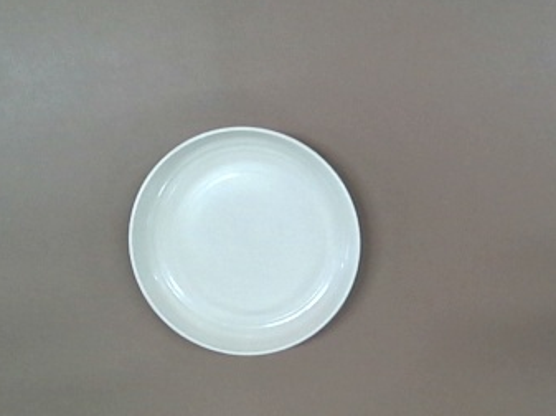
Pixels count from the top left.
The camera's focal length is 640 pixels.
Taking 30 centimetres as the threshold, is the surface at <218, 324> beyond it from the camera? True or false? true
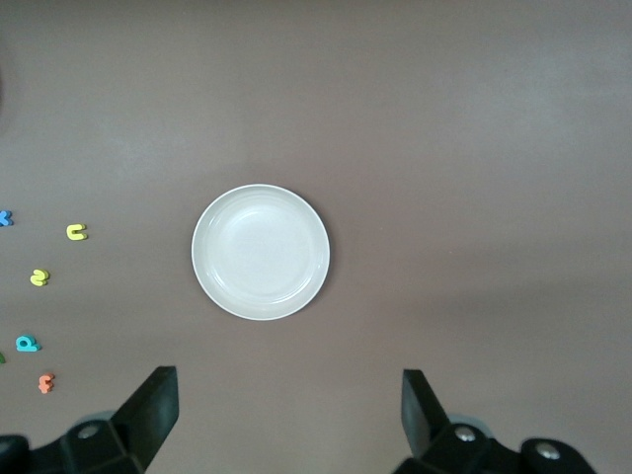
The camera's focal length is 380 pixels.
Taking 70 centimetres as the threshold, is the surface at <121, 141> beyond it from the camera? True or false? false
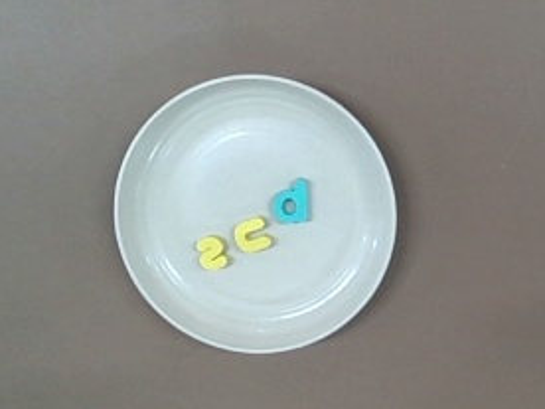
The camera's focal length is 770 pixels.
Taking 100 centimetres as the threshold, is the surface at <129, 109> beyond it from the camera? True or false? false
